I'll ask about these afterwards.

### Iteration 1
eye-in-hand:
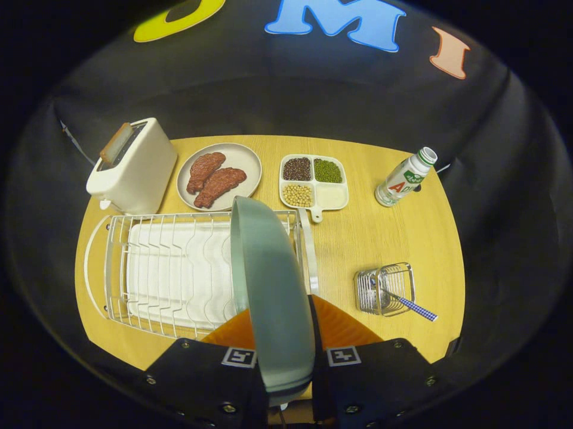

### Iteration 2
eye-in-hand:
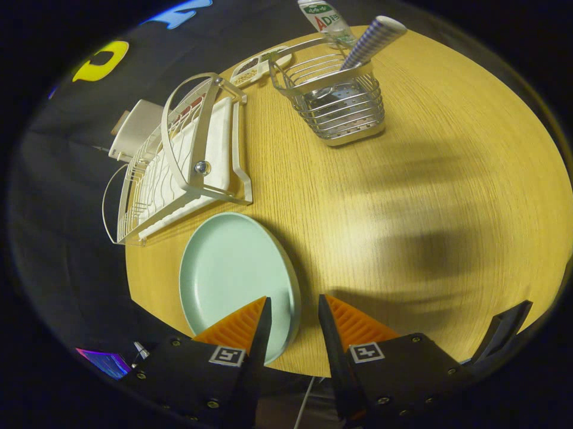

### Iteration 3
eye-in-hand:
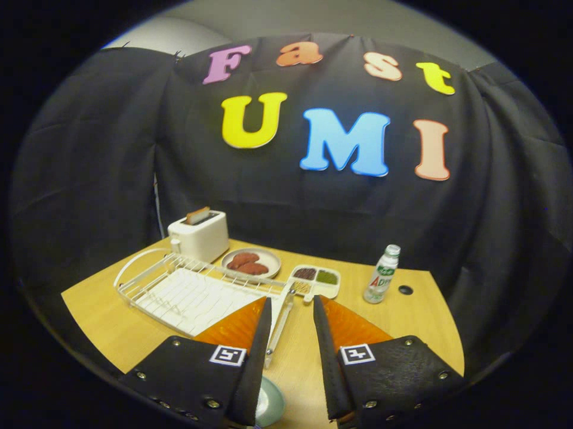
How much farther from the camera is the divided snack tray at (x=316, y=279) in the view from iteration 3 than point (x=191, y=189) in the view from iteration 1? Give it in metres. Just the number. 0.166
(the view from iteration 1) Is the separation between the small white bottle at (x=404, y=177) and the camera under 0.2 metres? Nope
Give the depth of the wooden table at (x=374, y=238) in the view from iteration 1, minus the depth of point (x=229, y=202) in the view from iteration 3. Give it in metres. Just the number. -0.491
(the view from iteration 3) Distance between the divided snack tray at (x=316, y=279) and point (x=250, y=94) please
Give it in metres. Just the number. 0.913
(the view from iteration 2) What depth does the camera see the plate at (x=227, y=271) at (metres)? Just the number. 0.212
